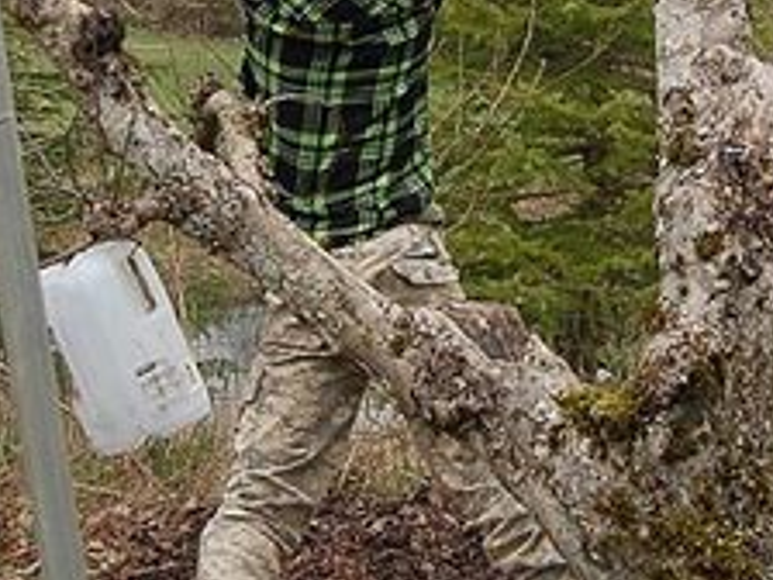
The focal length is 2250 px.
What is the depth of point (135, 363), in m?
3.645
